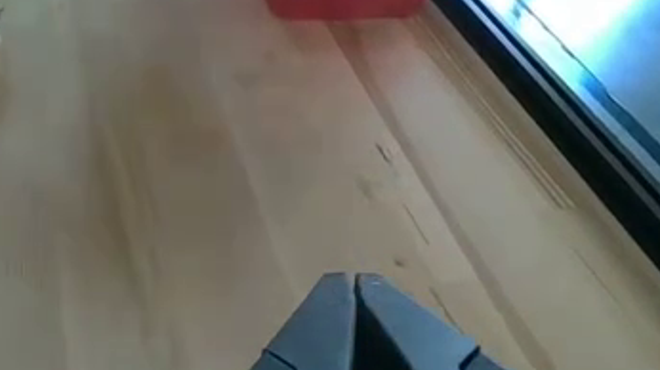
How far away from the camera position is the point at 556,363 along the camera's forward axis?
0.262 m

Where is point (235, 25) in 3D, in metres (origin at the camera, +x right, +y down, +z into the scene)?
(-0.061, -0.102, 0.398)

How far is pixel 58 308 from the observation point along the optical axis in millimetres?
237

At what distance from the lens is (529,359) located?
261 millimetres

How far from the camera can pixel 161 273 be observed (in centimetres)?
25.7

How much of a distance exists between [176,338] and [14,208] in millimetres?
97

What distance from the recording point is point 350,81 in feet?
1.240

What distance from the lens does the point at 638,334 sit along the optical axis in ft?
0.923

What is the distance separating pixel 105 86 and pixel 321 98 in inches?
4.74

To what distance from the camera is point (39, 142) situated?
0.296m

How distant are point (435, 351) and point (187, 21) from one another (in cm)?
35.6

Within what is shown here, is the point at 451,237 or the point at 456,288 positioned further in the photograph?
the point at 451,237

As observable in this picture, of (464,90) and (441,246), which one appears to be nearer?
(441,246)

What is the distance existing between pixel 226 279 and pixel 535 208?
16.7 cm

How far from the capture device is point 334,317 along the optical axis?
0.084m

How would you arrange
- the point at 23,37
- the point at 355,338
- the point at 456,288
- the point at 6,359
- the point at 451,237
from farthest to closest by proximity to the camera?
the point at 23,37 → the point at 451,237 → the point at 456,288 → the point at 6,359 → the point at 355,338

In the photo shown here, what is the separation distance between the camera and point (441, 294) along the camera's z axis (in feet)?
0.907

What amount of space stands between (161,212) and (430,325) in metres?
0.217

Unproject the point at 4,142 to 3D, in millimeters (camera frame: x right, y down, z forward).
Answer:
(-157, -21, 292)

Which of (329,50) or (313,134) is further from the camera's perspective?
(329,50)

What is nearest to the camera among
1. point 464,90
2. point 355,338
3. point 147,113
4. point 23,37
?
point 355,338

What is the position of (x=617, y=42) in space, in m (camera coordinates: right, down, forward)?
(1.071, -0.531, 2.362)

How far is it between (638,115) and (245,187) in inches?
80.01
